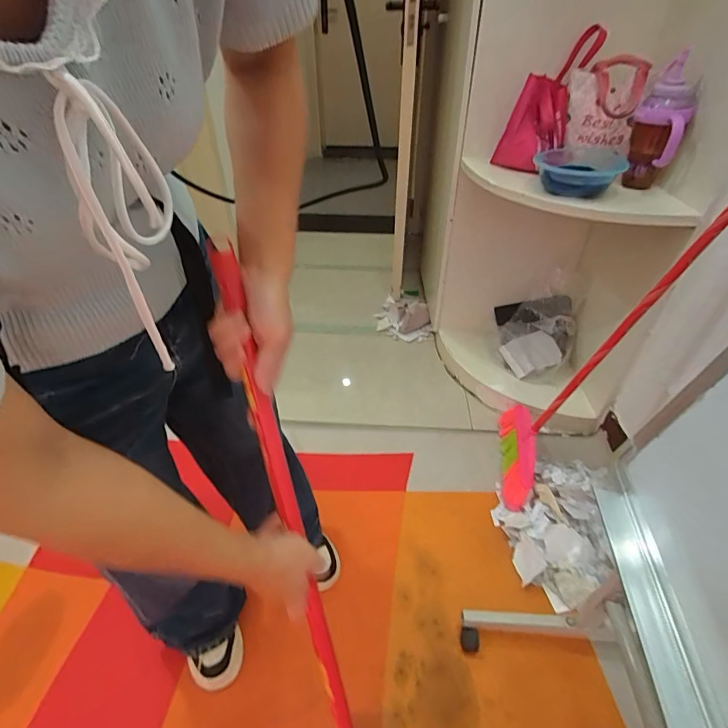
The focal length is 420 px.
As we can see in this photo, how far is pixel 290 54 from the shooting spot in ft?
1.187

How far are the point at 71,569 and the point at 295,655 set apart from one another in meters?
0.562

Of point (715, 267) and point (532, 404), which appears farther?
point (532, 404)

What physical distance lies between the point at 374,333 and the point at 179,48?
1549 mm

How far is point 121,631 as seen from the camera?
0.891m

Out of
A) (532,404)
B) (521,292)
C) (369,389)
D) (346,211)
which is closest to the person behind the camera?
(532,404)

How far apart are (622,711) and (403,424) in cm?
90.2

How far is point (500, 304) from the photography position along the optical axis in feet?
4.886

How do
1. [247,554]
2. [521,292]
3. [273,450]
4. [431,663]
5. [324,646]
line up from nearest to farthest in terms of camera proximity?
[247,554] → [273,450] → [324,646] → [431,663] → [521,292]

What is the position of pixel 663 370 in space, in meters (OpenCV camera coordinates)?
(0.722, 0.016, 1.007)

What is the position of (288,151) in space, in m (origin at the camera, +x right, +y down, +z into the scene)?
(-0.068, -0.192, 0.378)

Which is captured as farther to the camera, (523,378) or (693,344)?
(523,378)

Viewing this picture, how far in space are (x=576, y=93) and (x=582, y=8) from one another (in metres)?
0.211

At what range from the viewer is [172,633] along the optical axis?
78.9 centimetres

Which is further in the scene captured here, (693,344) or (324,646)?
(693,344)

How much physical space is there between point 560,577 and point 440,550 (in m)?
0.275

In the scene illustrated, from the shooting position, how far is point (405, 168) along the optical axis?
1.533 meters

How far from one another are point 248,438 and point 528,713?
0.744 meters

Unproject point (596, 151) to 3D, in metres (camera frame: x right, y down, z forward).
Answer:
(0.594, -0.541, 1.067)

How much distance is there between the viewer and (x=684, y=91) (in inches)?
34.05

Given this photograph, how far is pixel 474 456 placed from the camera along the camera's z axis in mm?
1267

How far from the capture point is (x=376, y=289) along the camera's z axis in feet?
6.050

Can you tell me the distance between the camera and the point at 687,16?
0.884 metres
